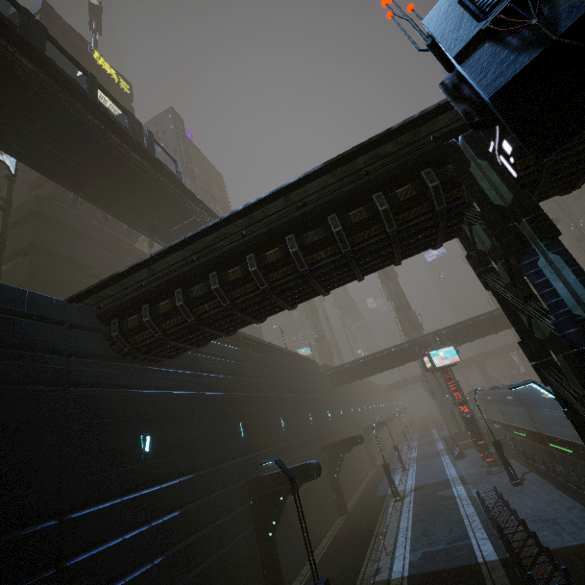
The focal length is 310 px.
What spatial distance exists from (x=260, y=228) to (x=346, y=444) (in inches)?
847

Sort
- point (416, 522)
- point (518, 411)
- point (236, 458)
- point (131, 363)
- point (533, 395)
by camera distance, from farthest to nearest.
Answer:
point (518, 411)
point (533, 395)
point (416, 522)
point (236, 458)
point (131, 363)

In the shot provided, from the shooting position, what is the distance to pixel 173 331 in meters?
10.4

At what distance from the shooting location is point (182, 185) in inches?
868

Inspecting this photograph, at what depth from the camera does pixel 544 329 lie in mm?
8524

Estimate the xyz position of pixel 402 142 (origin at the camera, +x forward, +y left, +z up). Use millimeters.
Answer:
(8160, -2954, 4015)

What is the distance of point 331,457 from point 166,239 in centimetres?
2169

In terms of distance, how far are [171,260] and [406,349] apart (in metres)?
30.9

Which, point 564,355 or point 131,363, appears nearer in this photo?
point 564,355

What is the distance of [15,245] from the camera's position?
21.8m

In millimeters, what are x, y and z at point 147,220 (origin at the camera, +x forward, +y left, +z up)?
(23039, 10851, 5416)

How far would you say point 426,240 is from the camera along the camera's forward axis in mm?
9337

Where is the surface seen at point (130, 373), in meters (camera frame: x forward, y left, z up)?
(11.10, 5.82, -2.88)

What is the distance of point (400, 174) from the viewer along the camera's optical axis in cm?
820

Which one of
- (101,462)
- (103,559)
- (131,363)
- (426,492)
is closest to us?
(103,559)

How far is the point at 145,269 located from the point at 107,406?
4.50 metres

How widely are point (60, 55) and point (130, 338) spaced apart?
128 feet

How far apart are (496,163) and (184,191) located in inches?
794

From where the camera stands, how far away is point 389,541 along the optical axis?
16.2 meters

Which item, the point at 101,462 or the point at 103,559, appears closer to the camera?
the point at 103,559

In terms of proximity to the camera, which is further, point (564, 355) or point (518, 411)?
point (518, 411)

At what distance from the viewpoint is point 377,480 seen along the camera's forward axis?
3176cm

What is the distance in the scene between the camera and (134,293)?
1036cm
